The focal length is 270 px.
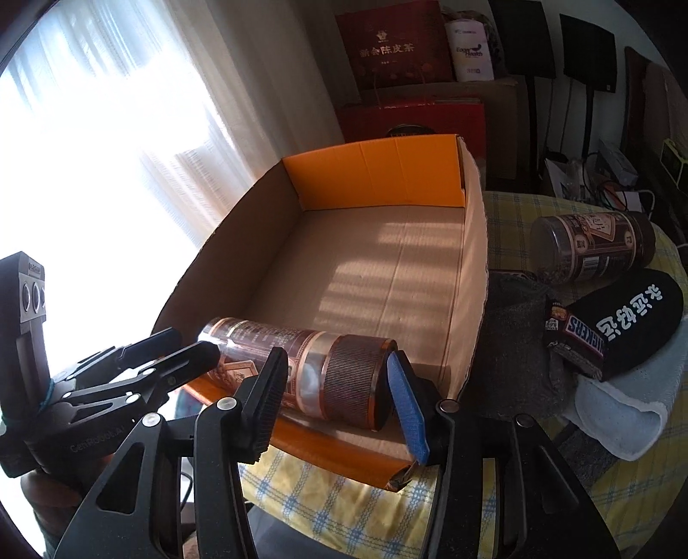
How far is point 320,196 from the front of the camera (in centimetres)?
34.5

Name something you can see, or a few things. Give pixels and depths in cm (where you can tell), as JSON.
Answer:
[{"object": "sheer curtain", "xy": [151, 129], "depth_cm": 23.8}, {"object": "yellow checked cloth", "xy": [535, 212]}, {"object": "white towel", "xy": [615, 413]}, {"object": "black pouch", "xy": [637, 318]}]

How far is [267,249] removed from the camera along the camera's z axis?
1.082 feet

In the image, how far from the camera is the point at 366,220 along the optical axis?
1.065 feet

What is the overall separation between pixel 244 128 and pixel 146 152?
14.5 cm

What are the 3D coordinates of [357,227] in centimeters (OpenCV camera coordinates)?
(2.4, -7.2, 32.2)

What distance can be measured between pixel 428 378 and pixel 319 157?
0.891ft

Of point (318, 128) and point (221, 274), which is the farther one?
point (318, 128)

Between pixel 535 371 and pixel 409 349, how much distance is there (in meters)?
0.10

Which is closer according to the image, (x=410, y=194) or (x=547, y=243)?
(x=547, y=243)

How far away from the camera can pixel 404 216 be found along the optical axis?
0.30 meters

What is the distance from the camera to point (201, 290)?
0.25 meters

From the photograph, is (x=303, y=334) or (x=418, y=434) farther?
(x=303, y=334)

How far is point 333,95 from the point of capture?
0.51 meters

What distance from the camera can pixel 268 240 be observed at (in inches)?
13.02

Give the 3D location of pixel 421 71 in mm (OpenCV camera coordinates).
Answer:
(179, -458, 407)

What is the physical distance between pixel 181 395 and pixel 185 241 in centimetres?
30.5

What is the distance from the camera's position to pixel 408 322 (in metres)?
0.22
